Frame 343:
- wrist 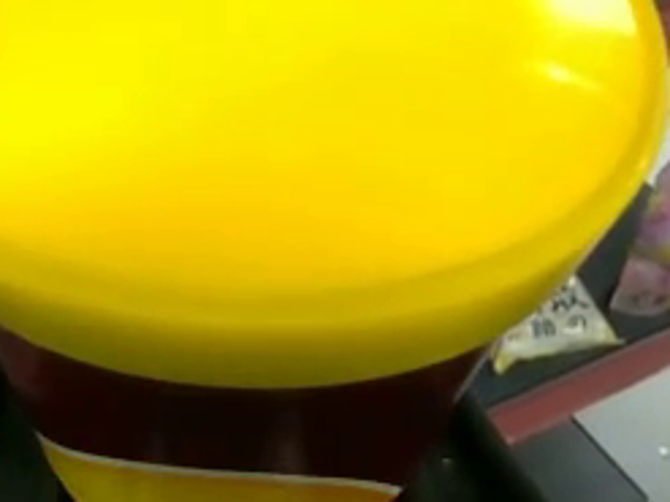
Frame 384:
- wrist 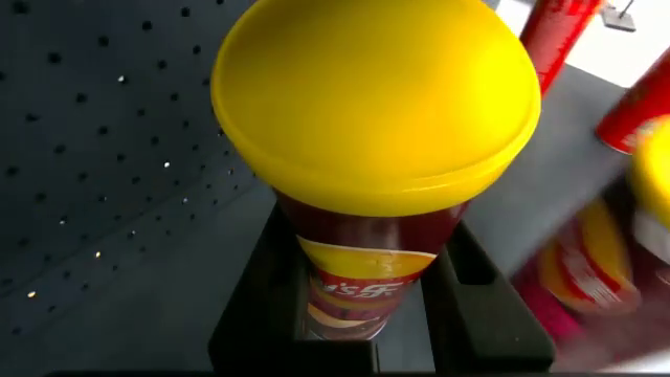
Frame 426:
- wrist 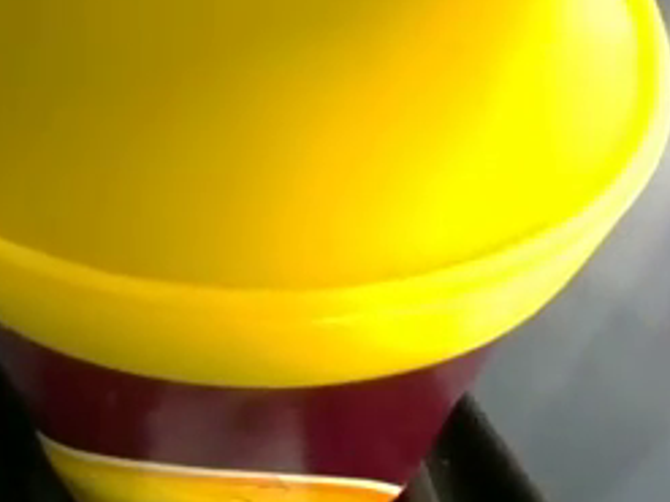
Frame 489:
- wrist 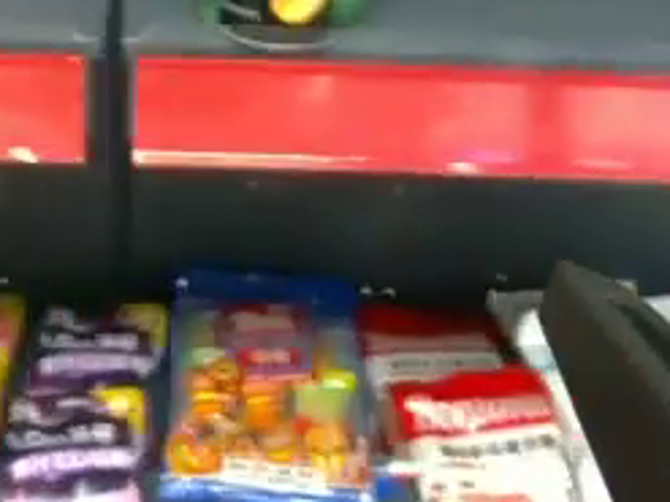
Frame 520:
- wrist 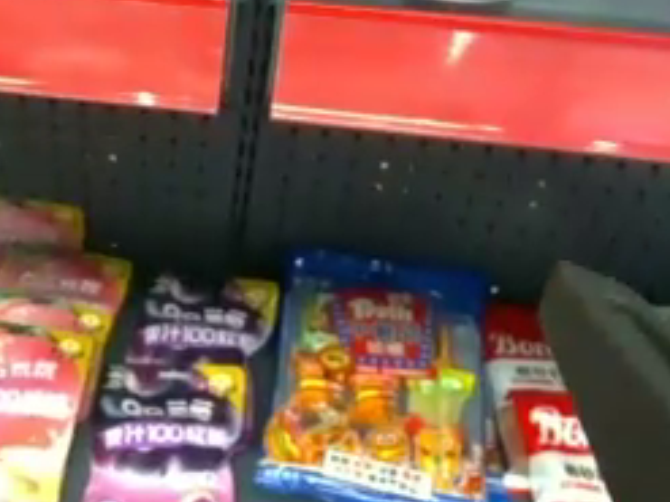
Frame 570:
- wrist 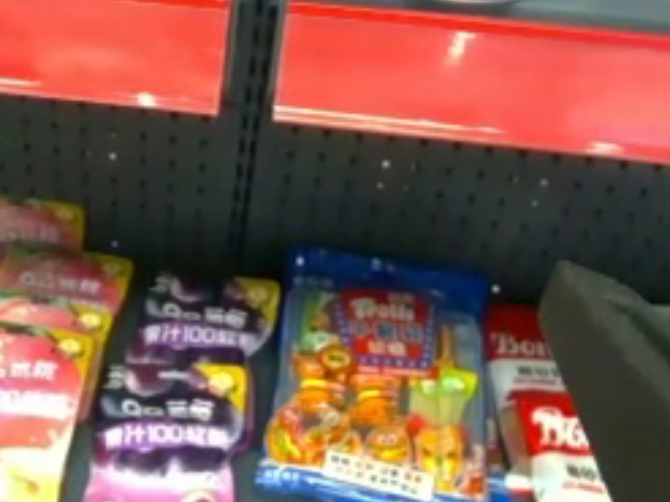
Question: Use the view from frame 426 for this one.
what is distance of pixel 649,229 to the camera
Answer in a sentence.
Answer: I'd say 35.8 cm.

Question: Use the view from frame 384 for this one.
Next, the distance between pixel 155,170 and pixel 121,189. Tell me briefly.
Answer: Close to 2.8 cm.

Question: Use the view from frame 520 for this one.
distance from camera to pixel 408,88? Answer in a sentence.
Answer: It's roughly 31.6 cm from the lens.

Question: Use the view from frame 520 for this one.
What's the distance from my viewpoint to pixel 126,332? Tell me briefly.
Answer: Estimated at 69.3 cm.

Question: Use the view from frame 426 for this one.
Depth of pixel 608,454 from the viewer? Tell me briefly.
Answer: About 28.7 cm.

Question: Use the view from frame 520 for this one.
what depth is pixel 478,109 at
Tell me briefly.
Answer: Somewhere near 31.9 cm.

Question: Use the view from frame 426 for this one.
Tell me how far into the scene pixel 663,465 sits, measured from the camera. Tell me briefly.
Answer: 28.8 cm.

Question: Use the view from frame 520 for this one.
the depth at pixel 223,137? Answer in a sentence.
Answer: It's roughly 68.5 cm from the lens.

